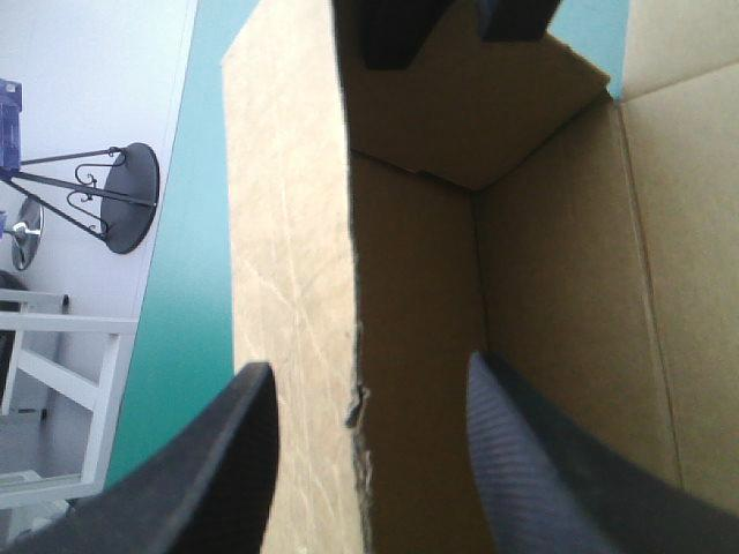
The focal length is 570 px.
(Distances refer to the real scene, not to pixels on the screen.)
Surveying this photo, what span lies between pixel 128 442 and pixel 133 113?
8.583 feet

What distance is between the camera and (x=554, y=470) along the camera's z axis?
7.5 cm

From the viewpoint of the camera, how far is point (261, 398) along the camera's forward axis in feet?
0.341

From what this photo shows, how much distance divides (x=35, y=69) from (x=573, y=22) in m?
4.316

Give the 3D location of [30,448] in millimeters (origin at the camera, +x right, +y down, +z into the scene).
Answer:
(-1876, 1125, 3241)

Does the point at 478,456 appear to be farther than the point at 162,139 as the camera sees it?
No

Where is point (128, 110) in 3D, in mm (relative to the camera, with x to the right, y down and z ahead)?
(-1206, -709, 2942)

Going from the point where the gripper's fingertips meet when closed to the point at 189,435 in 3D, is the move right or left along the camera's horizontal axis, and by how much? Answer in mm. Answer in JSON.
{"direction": "left", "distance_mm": 28}

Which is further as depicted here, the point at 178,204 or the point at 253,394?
the point at 178,204

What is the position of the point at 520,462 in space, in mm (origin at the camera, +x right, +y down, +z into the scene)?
(23, 32, 85)

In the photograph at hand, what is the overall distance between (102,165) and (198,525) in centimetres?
330.0

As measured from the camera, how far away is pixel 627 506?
65 millimetres

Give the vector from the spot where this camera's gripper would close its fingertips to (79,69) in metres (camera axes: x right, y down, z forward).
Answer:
(-1.696, -1.096, 3.304)

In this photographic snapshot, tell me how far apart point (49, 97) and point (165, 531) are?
13.685ft

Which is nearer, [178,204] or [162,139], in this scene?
[178,204]

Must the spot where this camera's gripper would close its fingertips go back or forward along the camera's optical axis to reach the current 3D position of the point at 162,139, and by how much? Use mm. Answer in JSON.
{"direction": "forward", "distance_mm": 2547}

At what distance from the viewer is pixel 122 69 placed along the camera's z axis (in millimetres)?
3064

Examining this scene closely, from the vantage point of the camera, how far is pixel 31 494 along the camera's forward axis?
212.7 centimetres

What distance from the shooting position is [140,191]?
2780 millimetres

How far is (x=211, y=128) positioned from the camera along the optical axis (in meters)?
0.612

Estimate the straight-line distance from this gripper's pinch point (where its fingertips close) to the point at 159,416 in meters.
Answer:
0.526

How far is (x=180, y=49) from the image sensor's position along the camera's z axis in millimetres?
2713

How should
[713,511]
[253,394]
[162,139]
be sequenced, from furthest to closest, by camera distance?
1. [162,139]
2. [253,394]
3. [713,511]

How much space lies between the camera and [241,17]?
0.607m

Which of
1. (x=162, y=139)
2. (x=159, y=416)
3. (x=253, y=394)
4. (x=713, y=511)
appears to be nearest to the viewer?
(x=713, y=511)

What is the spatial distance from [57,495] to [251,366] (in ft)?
8.201

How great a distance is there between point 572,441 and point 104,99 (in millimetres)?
3487
